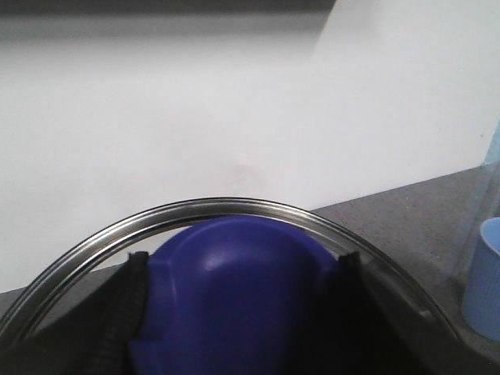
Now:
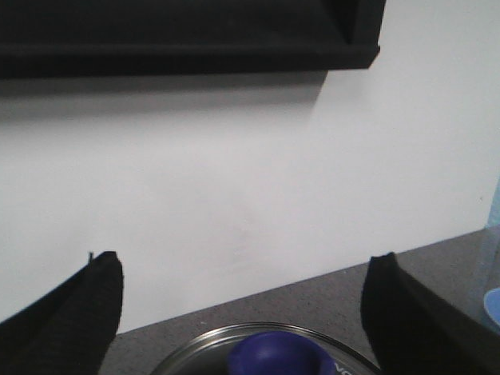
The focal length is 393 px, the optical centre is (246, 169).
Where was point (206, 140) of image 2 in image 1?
[207, 70]
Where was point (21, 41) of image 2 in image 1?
out of view
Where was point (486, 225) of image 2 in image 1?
[483, 162]
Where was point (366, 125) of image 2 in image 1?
[372, 58]
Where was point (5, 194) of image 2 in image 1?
out of view
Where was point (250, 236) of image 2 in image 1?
[251, 171]
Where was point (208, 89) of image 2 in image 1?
[209, 15]
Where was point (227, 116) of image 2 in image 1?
[229, 45]
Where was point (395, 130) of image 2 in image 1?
[401, 63]
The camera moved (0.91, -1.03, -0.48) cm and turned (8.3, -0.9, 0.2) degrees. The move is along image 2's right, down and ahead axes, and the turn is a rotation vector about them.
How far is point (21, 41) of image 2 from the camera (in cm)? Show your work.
In image 1: out of view, so can't triangulate
Depth ≈ 26.4 cm
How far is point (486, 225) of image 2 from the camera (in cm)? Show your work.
In image 1: (483, 162)
Lens distortion: small
With the camera's turn undone = (483, 162) rotated by (-8.3, 0.9, -0.2) degrees = (493, 219)
Parallax in x = 493 - 486 = 7 px, too small to triangulate
Depth ≈ 70.0 cm
